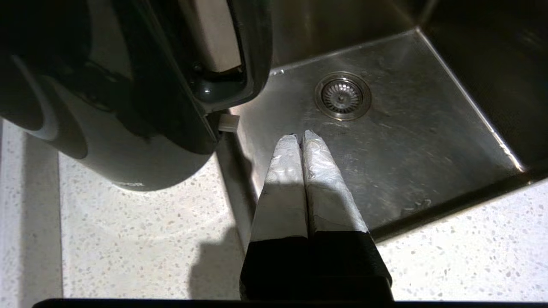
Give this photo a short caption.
Gripper above a kitchen sink's edge
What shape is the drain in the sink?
The drain is round.
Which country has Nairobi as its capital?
Kenya
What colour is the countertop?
Off-white with small speckles
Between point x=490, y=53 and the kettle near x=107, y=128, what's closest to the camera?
Looks like the kettle near x=107, y=128.
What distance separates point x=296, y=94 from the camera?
Somewhere near 58.1cm.
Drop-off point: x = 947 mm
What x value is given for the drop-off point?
The drop-off point's x value is 947 mm.
